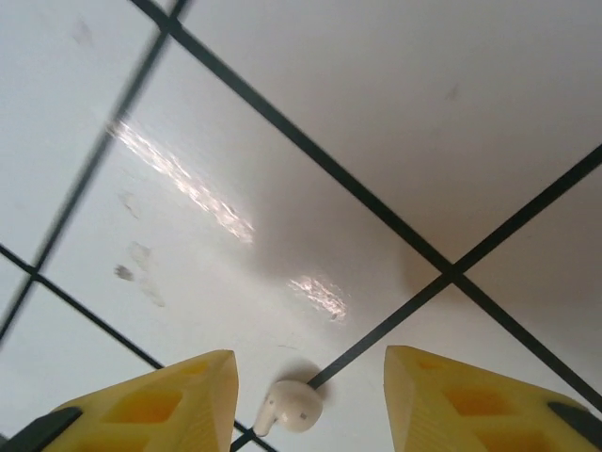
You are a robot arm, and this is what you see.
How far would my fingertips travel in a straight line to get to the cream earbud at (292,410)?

Close to 1.6 inches.

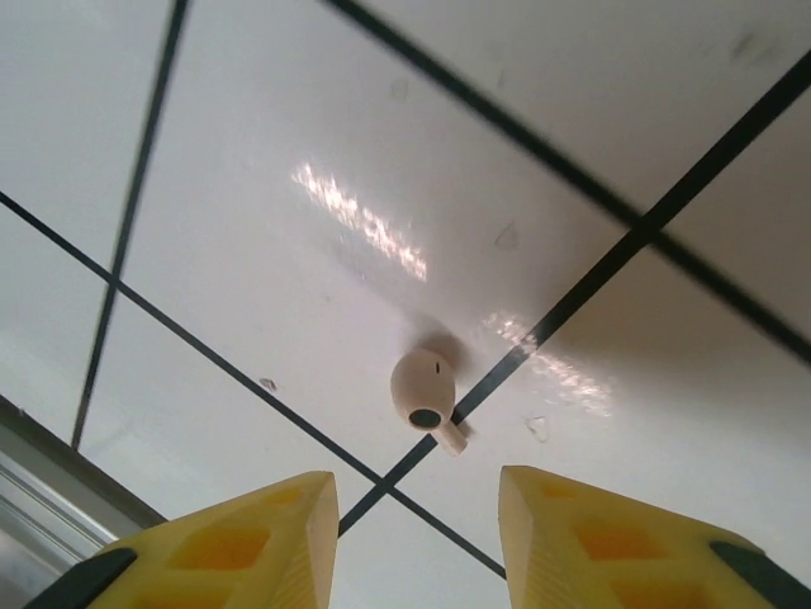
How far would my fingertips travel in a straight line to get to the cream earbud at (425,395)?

Close to 0.9 inches.

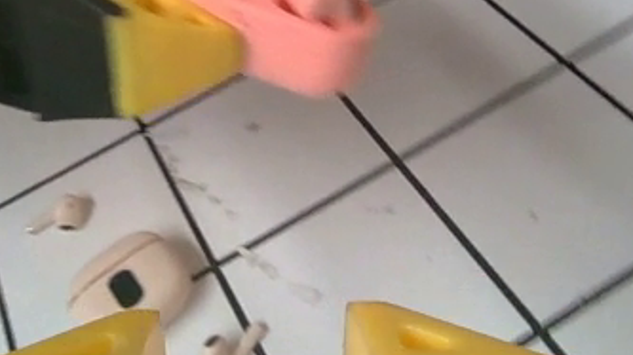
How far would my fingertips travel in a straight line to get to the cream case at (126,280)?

Close to 9.7 inches.

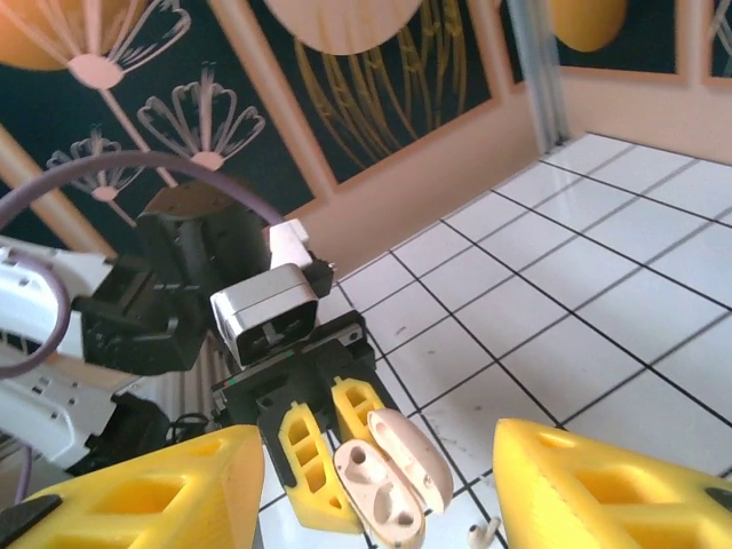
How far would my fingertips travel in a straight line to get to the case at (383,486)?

Close to 4.7 inches.

